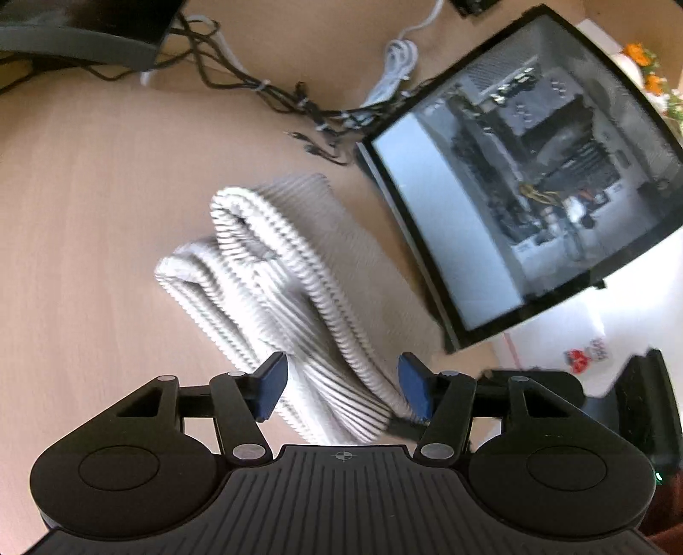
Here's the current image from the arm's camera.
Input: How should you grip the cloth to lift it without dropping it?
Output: Pinch a thick fold firmly between both fingertips and lift slowly so it doesn't slip out.
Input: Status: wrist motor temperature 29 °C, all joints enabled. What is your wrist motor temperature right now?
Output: My wrist motor temperature is 29 °C.
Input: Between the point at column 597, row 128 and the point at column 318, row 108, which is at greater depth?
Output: the point at column 318, row 108
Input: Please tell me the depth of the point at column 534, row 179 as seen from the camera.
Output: about 32.8 centimeters
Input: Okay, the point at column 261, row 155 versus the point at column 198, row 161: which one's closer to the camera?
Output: the point at column 198, row 161
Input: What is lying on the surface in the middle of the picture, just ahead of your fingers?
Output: It is a crumpled, folded light grey cloth with ribbed stripes.
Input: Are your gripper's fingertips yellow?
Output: No, the fingertips are blue.
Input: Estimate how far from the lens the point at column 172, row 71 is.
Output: about 26.9 centimeters
